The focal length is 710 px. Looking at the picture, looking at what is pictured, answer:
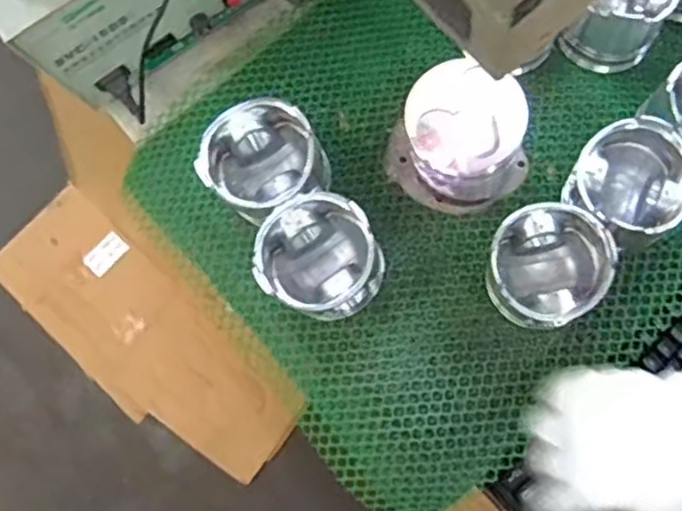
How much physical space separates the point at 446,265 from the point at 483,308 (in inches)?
1.92

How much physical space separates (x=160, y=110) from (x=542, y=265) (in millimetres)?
388

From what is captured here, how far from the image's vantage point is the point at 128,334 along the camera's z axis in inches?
57.69

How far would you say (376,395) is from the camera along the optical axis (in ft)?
1.964

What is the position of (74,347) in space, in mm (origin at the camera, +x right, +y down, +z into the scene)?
(-506, 174, 1479)

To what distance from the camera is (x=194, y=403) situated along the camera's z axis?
1419 mm

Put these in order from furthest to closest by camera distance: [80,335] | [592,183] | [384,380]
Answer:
[80,335], [384,380], [592,183]

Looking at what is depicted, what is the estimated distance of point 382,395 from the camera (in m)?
0.598

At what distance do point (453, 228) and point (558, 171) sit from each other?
0.352ft

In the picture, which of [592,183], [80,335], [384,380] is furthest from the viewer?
[80,335]

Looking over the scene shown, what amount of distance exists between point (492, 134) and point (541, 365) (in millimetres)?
200

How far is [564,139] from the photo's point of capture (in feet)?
2.016

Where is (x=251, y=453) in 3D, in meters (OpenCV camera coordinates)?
(-0.157, 0.370, 1.394)

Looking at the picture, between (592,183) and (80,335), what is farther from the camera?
(80,335)

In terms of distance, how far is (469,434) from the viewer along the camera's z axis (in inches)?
22.89

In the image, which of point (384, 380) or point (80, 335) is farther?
point (80, 335)

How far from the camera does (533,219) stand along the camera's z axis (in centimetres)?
53.8

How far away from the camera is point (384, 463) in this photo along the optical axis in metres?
0.589

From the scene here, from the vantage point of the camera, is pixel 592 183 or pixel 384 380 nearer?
pixel 592 183

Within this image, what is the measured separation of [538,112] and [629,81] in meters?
0.095

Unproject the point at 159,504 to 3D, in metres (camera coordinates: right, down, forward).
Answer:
(-0.324, 0.459, 1.407)

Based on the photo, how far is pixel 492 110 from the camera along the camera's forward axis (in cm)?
52.2

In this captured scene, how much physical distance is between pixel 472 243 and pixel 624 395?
0.206m
